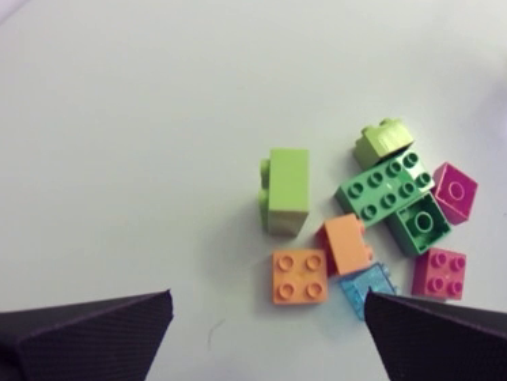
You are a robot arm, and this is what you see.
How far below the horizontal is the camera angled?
72°
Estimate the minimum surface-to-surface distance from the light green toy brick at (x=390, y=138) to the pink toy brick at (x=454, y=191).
28 mm
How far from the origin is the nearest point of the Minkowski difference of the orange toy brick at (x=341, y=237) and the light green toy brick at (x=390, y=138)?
41 mm
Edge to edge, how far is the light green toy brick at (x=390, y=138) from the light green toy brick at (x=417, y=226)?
32 mm
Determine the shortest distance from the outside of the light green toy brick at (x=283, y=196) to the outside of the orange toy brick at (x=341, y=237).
13 mm
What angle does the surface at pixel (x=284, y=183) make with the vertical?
88°
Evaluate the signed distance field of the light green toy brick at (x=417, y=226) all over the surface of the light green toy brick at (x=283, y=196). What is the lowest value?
62 mm
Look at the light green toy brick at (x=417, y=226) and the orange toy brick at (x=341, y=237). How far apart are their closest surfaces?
26 mm
